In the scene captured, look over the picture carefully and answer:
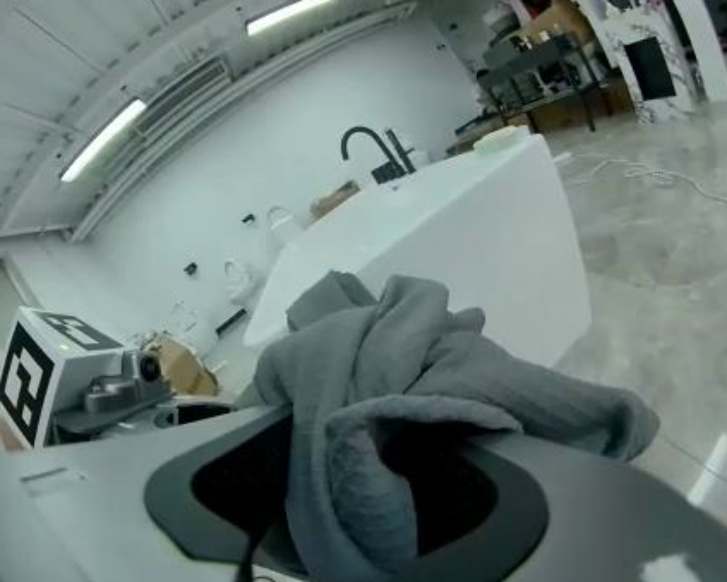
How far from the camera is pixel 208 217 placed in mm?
3203

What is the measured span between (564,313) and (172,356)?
7.105 ft

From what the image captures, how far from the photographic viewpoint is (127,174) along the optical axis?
2408mm

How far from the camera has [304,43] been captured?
2.60 metres

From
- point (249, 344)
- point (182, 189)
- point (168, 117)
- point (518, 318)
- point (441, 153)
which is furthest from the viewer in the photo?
point (441, 153)

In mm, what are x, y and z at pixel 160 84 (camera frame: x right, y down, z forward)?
(-2210, -2260, 1907)

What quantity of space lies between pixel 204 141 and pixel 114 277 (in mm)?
2461

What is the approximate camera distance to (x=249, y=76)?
252.8 centimetres

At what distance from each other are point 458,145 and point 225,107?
11.025ft

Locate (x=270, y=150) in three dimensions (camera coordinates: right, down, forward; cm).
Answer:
(-127.9, -194.3, 318.9)

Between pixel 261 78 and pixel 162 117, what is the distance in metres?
1.35

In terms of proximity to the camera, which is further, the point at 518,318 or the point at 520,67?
the point at 520,67

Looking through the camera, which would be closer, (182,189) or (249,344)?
(249,344)

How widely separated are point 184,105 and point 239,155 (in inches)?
38.43

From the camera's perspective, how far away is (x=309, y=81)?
3.05 meters

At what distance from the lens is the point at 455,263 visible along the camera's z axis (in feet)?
1.46

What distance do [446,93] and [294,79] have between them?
7.902 feet

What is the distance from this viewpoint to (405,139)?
3387 millimetres

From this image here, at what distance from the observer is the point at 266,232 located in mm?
3458

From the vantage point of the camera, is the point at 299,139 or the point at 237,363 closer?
the point at 237,363

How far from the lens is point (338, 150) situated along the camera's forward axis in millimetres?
3398

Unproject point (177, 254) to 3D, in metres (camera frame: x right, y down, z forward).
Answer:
(-2.661, -0.507, 3.207)

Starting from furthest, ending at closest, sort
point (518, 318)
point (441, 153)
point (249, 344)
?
point (441, 153) → point (518, 318) → point (249, 344)
